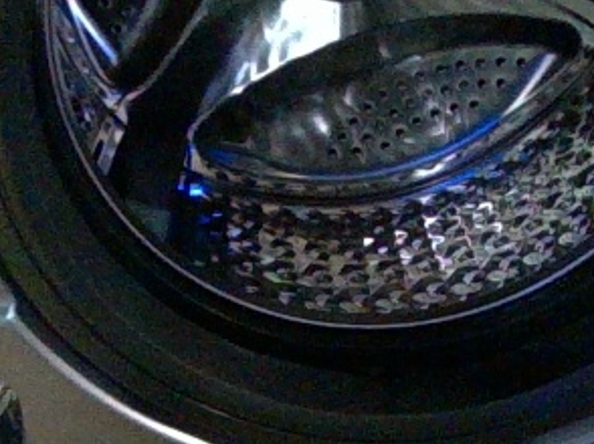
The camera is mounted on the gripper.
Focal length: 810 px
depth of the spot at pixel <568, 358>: 0.42 m
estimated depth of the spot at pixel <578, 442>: 0.41 m
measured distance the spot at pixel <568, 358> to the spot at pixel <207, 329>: 0.19 m
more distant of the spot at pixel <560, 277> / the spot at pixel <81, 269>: the spot at pixel <560, 277>
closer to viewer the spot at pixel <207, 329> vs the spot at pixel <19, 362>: the spot at pixel <19, 362>
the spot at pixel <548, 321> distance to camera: 0.45 m
